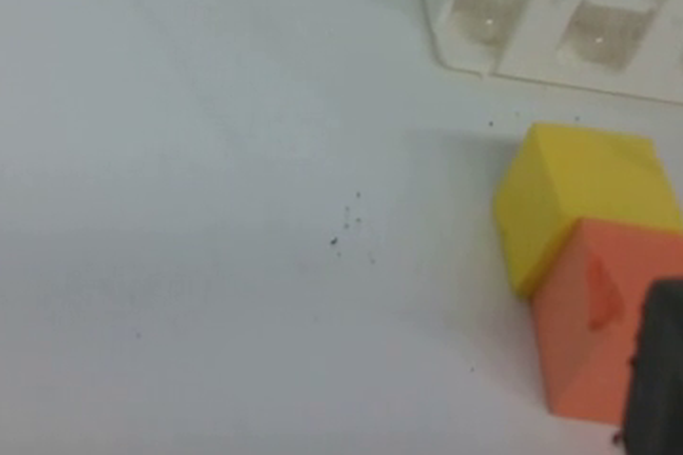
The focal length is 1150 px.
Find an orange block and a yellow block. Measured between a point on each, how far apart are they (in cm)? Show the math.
Orange block: pixel (588, 299), depth ≈ 29.2 cm
Yellow block: pixel (571, 172), depth ≈ 32.0 cm
Gap in the image plane ≈ 3.0 cm
Depth gap = 32.0 - 29.2 = 2.8 cm
Total distance = √(gap in the image plane² + depth gap²) = √(3.0² + 2.8²) = 4.1 cm
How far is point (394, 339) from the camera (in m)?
0.308
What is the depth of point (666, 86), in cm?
42.2
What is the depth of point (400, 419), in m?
0.288
